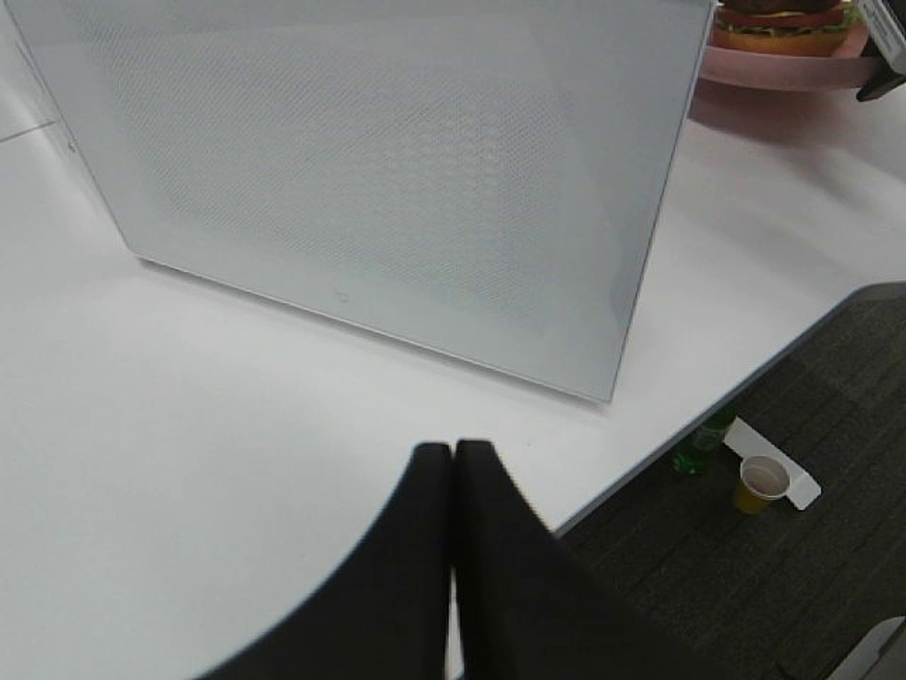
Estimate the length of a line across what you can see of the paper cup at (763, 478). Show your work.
Real size ≈ 9.3 cm
Endpoints: (755, 512), (769, 458)
Apparent size = sqrt((769 - 755)^2 + (512 - 458)^2) = 56 px
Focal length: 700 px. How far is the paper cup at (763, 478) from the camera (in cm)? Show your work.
Depth = focal length * real size / apparent size = 700 * 9.3 / 56 = 116.3 cm
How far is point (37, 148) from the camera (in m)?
0.620
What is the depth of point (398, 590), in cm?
7.4
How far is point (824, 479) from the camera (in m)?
1.204
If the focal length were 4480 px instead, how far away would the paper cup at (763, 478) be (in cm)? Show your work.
Depth = focal length * real size / apparent size = 4480 * 9.3 / 56 = 744.0 cm
